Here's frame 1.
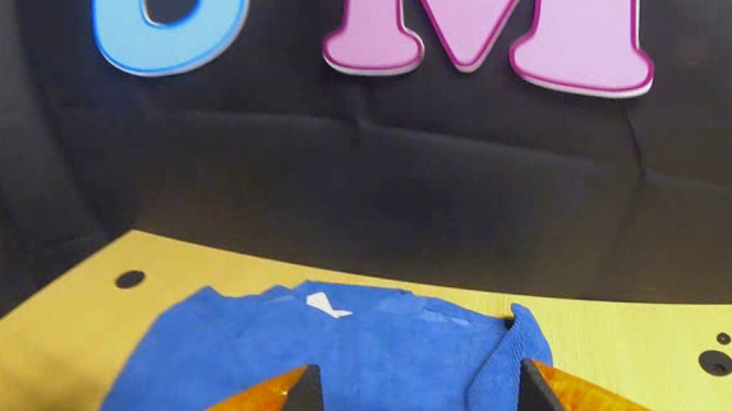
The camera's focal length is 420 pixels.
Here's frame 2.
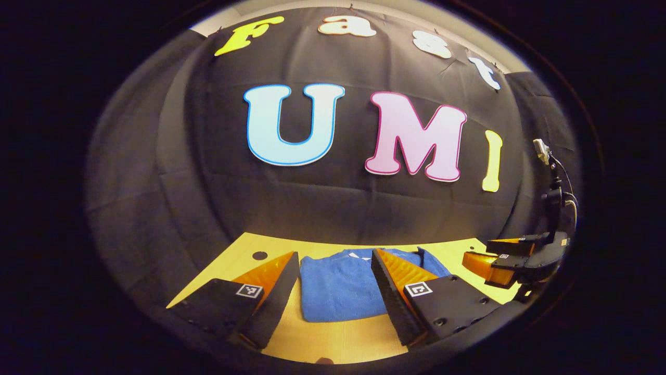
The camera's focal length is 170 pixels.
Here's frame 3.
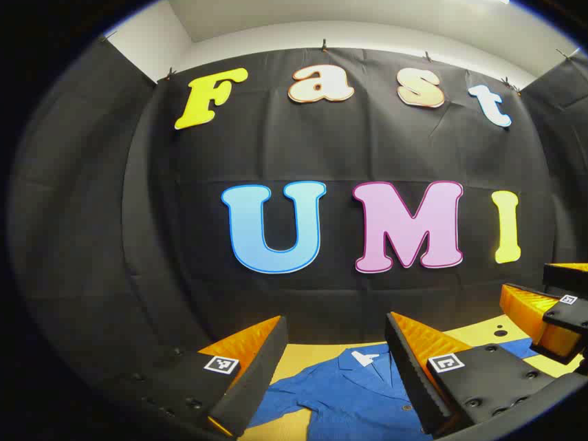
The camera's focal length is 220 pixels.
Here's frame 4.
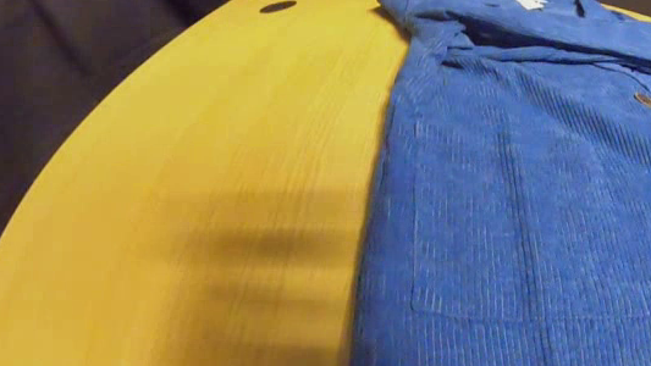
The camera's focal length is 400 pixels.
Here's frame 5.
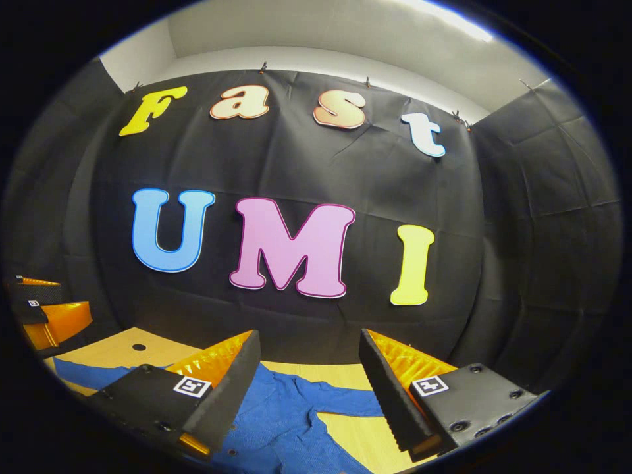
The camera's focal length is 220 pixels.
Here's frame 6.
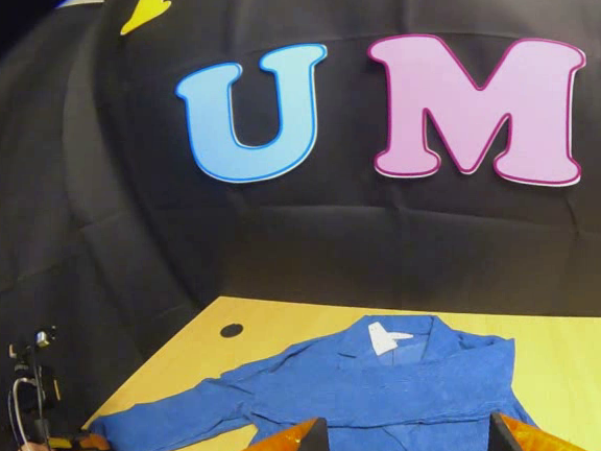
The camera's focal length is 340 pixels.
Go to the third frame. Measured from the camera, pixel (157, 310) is 69.8 centimetres away.
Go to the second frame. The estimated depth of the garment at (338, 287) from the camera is 33.2 centimetres.
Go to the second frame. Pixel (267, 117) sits 41.7 centimetres from the camera.
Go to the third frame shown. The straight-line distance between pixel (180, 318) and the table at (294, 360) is 49.9 centimetres.
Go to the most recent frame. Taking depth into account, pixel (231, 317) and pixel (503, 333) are 59.5 centimetres apart.
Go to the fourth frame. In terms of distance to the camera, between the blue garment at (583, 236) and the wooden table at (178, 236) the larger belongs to the wooden table.
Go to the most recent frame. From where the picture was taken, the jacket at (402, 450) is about 29.6 centimetres away.
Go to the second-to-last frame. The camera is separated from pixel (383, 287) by 62.4 centimetres.
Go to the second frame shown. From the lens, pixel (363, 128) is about 42.6 centimetres away.
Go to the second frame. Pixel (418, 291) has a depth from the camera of 6.7 centimetres.
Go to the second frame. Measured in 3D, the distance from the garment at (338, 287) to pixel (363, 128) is 46.8 centimetres.
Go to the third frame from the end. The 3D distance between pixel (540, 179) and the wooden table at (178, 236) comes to 22.1 centimetres.
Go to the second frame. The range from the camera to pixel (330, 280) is 35.4 centimetres.
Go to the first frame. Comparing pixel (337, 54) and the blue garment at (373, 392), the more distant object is pixel (337, 54).
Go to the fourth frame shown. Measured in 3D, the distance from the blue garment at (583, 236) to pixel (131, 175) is 32.5 centimetres.
